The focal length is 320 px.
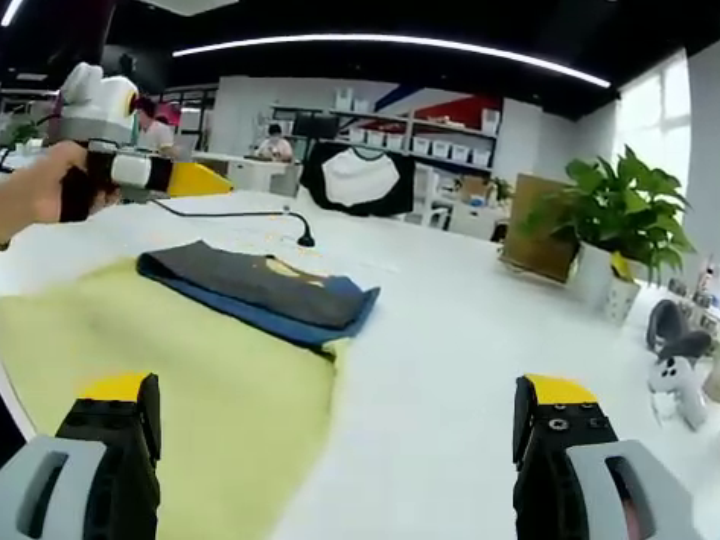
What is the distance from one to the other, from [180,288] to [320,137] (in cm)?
388.1

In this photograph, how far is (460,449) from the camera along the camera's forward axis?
215 mm

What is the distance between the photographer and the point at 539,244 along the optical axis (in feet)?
2.561

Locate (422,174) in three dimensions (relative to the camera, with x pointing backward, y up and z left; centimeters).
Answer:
(-244.1, 75.3, -50.4)

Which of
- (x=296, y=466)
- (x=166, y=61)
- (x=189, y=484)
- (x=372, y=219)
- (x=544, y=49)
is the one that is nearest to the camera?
(x=189, y=484)

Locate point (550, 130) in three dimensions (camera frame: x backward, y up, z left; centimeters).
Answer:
(-426.0, 219.1, -320.4)

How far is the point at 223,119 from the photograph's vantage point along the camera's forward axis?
5.688 metres

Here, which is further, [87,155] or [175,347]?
[175,347]

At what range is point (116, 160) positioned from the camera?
0.189 metres

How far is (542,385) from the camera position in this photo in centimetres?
9.8

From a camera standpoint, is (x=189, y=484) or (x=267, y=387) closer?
(x=189, y=484)

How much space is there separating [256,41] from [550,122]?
481.5 cm

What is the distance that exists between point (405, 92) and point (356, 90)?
2.883 feet

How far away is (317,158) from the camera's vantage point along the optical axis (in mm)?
1296

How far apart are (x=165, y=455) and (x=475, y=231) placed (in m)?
3.007

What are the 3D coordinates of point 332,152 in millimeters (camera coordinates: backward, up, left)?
(-1302, 499, 114)

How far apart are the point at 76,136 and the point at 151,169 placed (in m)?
0.087

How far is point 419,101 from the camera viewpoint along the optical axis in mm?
4849

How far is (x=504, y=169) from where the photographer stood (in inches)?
178.87

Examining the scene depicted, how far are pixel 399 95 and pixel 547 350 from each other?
551.6 cm

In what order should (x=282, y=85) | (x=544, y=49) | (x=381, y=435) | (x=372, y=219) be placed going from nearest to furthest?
(x=381, y=435)
(x=372, y=219)
(x=544, y=49)
(x=282, y=85)

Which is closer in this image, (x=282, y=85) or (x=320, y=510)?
(x=320, y=510)

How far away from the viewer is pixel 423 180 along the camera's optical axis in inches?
97.20
